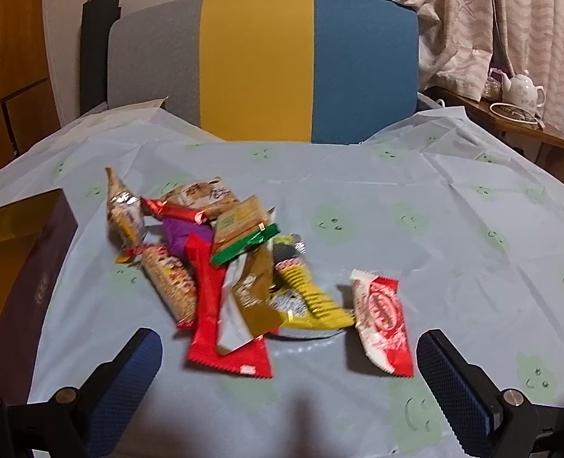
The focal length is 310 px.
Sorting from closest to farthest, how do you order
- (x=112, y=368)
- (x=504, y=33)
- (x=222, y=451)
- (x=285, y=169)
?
(x=112, y=368), (x=222, y=451), (x=285, y=169), (x=504, y=33)

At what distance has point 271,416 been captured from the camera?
17.0cm

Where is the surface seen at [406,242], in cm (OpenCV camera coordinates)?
(13.5, 1.5, 31.5)

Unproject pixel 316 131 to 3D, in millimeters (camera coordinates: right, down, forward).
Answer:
(115, -331, 992)

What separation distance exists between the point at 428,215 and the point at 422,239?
0.190 ft

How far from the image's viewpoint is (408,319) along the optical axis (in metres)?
0.234

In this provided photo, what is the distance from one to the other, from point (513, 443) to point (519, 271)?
1.057ft

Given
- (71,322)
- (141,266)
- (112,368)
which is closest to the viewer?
(112,368)

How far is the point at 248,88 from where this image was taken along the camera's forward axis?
929mm

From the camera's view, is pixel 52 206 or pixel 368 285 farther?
pixel 52 206

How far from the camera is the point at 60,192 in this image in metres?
0.288

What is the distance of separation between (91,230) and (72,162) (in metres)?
0.256

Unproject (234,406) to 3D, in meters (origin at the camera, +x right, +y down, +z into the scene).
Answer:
(-0.032, 0.116, 0.175)

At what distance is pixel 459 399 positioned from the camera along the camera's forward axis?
2.67 inches

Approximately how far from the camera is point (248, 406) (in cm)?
17.5

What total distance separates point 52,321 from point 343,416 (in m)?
0.259

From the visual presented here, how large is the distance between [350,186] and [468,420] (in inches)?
14.31

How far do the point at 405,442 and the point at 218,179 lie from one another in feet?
1.076

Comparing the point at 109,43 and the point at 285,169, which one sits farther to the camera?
the point at 109,43

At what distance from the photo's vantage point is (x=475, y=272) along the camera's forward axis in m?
0.275

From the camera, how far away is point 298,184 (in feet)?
1.329

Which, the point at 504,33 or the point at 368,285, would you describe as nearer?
the point at 368,285

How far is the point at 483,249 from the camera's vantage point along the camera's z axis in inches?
12.03
